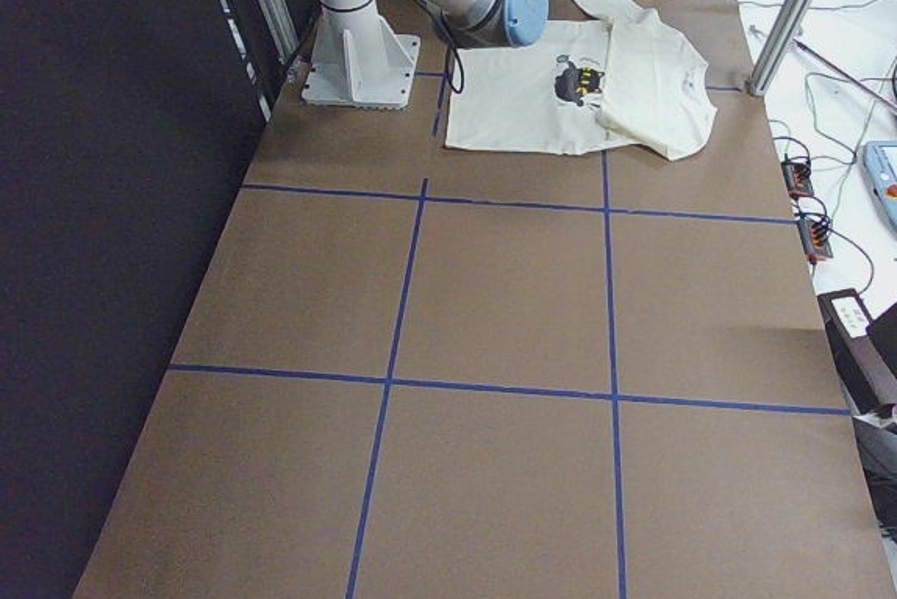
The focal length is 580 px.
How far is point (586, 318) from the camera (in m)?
1.090
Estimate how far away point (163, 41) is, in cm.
101.5
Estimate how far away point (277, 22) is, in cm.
135.2
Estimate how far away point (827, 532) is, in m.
0.885
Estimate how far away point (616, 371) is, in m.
1.033
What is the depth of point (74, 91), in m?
0.819
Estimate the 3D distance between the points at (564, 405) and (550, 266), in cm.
27.7
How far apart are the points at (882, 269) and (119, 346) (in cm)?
151.5
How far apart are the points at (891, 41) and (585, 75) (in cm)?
99.6
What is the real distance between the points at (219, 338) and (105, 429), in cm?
21.6
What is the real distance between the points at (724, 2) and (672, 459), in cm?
128.6
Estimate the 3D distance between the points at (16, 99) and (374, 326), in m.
0.624
